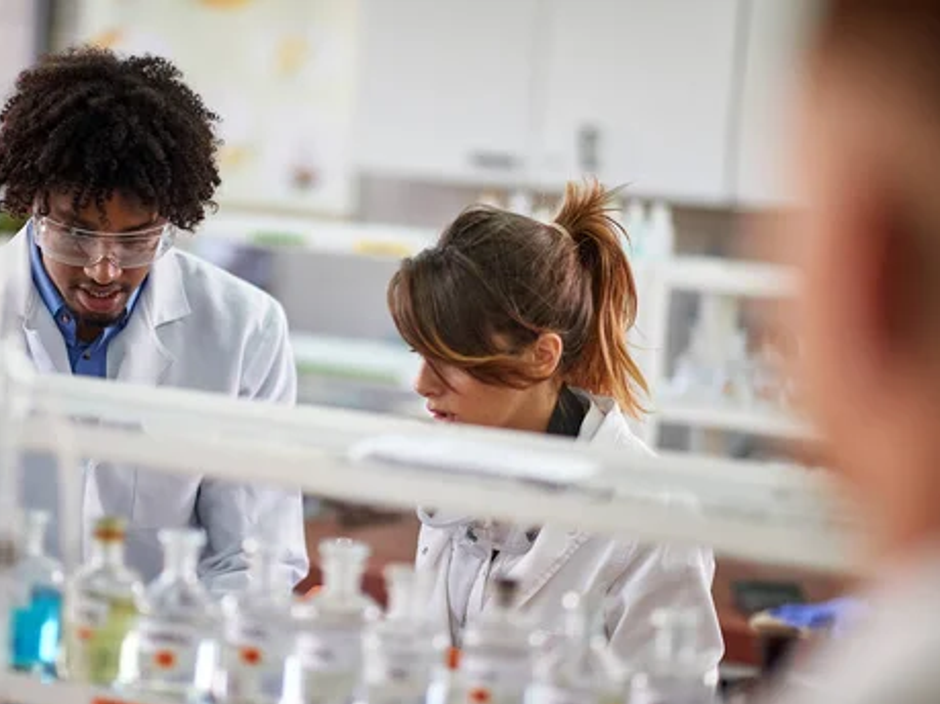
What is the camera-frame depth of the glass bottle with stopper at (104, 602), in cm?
180.7
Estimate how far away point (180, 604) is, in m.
1.798
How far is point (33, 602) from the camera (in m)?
1.846
